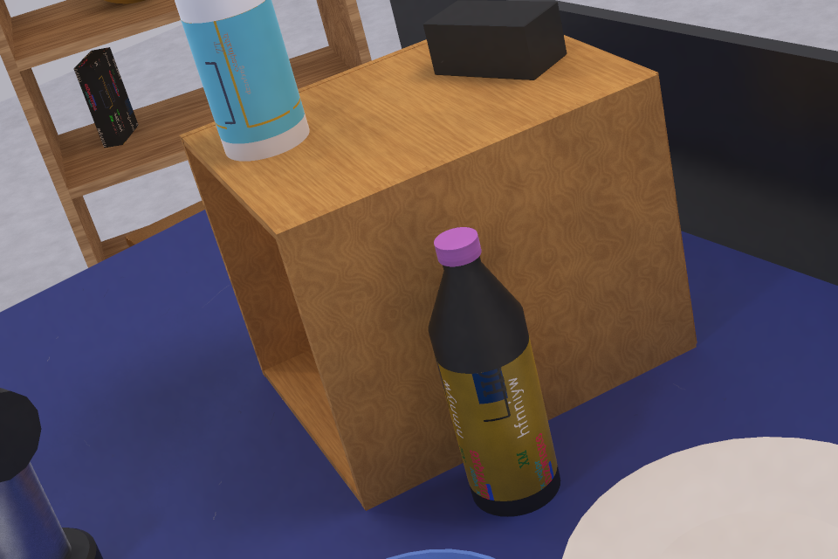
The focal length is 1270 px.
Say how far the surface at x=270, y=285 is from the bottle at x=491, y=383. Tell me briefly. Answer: Estimated: 330 mm.
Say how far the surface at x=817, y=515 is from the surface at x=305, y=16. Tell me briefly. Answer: Estimated: 4498 mm.
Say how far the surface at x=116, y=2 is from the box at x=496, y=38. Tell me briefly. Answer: Estimated: 1318 mm.
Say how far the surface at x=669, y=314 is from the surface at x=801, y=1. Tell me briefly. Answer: Estimated: 3306 mm.
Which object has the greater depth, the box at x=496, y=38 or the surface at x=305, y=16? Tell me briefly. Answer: The surface at x=305, y=16 is the farther one.
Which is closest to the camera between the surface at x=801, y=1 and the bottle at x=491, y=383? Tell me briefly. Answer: Closer: the bottle at x=491, y=383
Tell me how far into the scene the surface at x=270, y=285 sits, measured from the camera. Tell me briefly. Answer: Somewhere near 1136 mm.
